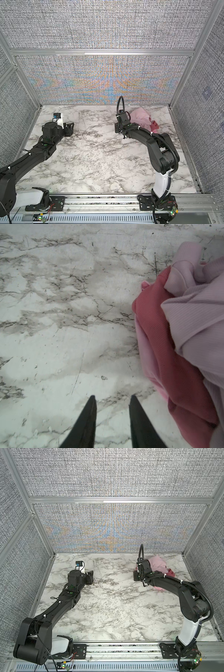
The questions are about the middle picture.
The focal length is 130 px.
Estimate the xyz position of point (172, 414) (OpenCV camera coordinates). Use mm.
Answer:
(63, 76, 131)

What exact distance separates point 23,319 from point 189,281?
0.771 ft

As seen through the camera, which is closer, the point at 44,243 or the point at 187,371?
the point at 187,371

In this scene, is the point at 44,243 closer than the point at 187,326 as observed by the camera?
No

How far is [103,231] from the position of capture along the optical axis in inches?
9.08

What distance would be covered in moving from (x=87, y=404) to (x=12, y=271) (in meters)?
0.260

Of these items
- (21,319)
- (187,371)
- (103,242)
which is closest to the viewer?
(187,371)

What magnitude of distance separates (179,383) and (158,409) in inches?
2.42

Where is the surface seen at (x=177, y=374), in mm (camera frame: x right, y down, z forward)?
(63, 35, 121)

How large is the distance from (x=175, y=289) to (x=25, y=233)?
29.7cm

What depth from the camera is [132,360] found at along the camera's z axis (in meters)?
0.177

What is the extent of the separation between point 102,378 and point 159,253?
215 millimetres

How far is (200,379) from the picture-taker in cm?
11.5

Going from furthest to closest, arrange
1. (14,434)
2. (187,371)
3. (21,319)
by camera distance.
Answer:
1. (21,319)
2. (14,434)
3. (187,371)

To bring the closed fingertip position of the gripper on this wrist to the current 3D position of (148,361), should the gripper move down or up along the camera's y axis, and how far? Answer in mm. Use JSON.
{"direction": "up", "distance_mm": 19}

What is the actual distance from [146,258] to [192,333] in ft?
0.552

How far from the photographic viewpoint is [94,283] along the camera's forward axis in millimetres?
208

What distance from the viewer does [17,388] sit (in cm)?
18.0

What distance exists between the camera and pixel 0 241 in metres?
0.242

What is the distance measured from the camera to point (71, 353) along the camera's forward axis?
0.608 ft

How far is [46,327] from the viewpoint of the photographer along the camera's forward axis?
19.7cm

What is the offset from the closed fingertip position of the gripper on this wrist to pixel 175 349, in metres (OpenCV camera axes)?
(0.063, -0.035, 0.028)

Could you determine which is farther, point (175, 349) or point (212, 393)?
point (175, 349)

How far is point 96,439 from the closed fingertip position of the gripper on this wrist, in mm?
98

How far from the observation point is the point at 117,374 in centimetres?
17.5

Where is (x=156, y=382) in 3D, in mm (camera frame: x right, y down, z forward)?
(57, 56, 161)

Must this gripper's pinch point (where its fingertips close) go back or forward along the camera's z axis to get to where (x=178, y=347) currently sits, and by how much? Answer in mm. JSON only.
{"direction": "forward", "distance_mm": 18}
